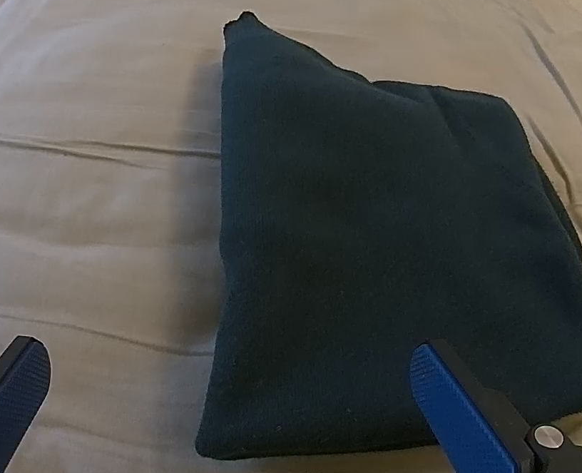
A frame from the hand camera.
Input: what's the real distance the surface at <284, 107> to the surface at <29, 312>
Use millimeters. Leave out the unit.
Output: 224
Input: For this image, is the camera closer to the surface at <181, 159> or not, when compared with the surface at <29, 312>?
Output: no
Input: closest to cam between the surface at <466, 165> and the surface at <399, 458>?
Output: surface at <399, 458>
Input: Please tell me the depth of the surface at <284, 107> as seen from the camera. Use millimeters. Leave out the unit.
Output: 317
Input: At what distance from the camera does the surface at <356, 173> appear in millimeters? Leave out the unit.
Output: 294
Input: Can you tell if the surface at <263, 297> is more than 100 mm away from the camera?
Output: yes
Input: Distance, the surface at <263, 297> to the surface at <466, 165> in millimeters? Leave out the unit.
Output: 188
